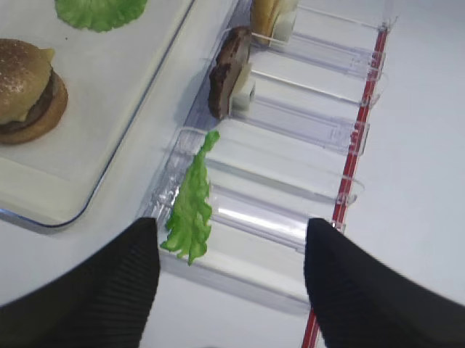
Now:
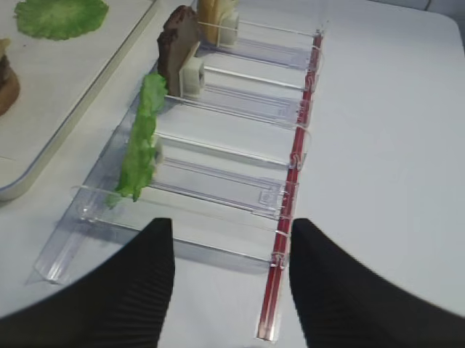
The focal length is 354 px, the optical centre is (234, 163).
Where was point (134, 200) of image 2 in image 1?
[191, 265]
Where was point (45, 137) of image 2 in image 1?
[98, 157]
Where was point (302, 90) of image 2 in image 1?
[359, 104]
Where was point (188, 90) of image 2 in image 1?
[237, 107]
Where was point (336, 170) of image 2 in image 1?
[384, 207]
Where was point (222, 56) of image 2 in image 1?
[274, 55]
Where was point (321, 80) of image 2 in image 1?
[380, 90]
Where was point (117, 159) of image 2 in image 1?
[167, 184]
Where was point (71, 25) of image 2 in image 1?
[113, 11]
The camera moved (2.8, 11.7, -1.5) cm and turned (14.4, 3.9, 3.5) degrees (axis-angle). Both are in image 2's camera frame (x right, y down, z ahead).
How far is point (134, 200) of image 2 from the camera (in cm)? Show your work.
In image 1: (191, 265)
Lens distortion: small
Corrected for the turn = (191, 265) rotated by (-14.4, -3.9, -3.5) degrees = (170, 377)
Shift in y = 377 − 200 = 177 px
Pixels from centre = 377 − 163 = 214 px
Depth = (focal length × move down − pixels from centre × move ahead) / shift = (354 × 11.7 − 214 × (-1.5)) / 177 = (4141.8 − (-321)) / 177 = 4462.8 / 177 = 25.2 cm
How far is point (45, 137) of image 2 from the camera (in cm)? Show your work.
In image 1: (98, 157)
Lens distortion: small
Corrected for the turn = (98, 157) rotated by (-14.4, -3.9, -3.5) degrees = (67, 258)
Shift in y = 258 − 137 = 121 px
Pixels from centre = 258 − 163 = 95 px
Depth = (focal length × move down − pixels from centre × move ahead) / shift = (354 × 11.7 − 95 × (-1.5)) / 121 = (4141.8 − (-142.5)) / 121 = 4284.3 / 121 = 35.4 cm
